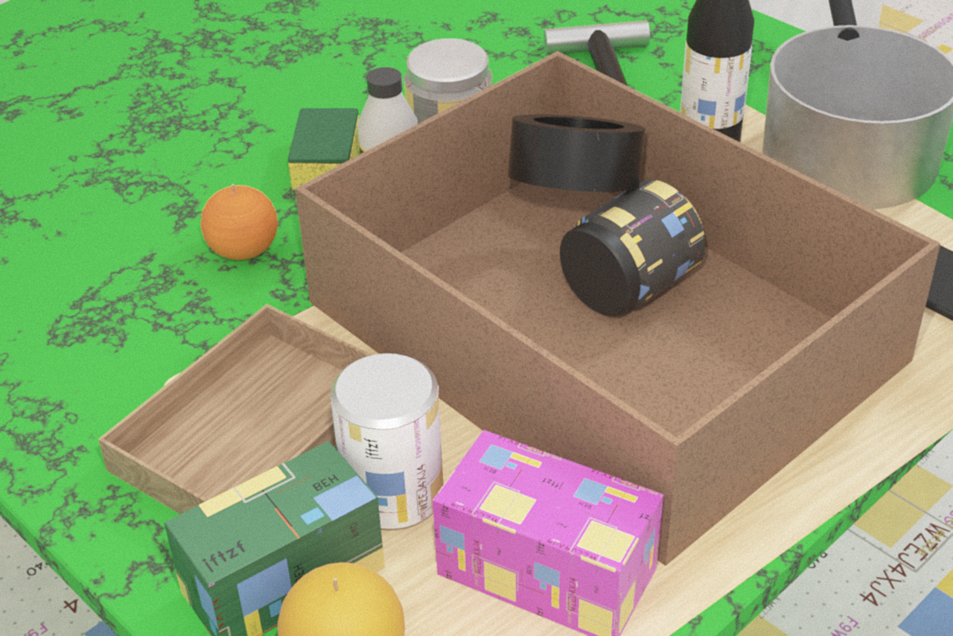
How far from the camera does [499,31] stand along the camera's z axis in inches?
61.25

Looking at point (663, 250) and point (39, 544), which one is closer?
point (39, 544)

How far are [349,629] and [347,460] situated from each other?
14.7 centimetres

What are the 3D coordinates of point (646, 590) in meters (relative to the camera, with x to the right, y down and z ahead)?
(0.117, 0.187, 0.973)

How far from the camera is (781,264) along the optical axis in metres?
1.193

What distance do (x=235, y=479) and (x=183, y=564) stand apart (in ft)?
0.427

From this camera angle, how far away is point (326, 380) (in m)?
1.135

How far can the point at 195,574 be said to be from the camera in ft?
2.996

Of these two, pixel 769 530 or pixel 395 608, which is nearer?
pixel 395 608

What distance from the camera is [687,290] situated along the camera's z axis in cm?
121.0

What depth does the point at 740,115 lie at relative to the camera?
1.334 metres

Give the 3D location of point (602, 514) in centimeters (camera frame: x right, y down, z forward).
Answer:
(8.2, 12.8, 92.4)

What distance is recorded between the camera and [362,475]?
98.4 cm

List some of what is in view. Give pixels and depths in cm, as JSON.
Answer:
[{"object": "can", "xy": [391, 433], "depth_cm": 95.2}]

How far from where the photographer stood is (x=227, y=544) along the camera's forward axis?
3.006 feet

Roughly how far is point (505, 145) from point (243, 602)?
53.2cm

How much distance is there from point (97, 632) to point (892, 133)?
3.797 ft
